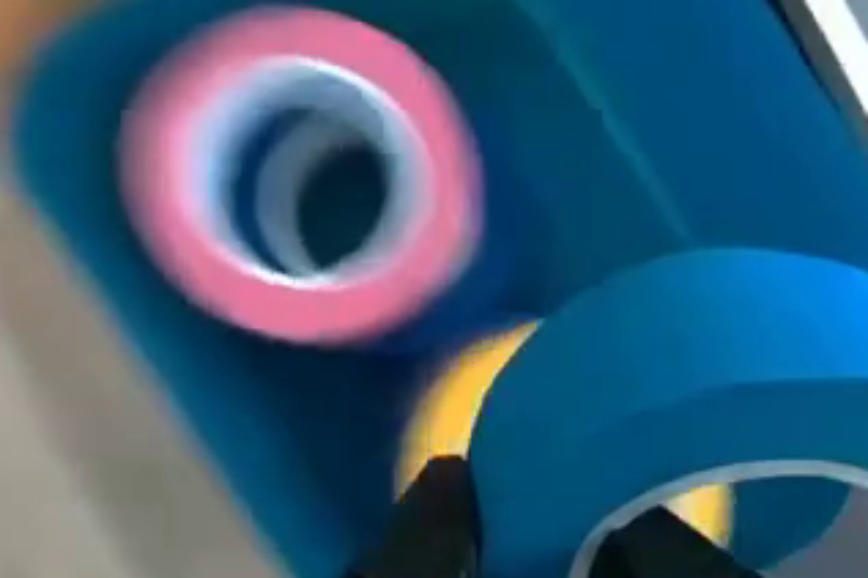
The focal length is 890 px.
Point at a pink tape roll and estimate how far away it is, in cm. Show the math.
Location: (277, 61)
Endpoints: (187, 294), (419, 62)
Size in the image = √((419 − 187)² + (294 − 62)²) = 328 px
Physical size ≈ 6.2 cm
Depth = focal length × physical size ÷ size in the image = 890 × 6.2 ÷ 328 = 16.8 cm
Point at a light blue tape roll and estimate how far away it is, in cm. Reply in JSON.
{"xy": [740, 365], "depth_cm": 7.4}
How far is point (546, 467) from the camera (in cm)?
7.8
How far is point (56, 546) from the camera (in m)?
0.21
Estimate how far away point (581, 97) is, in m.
0.22
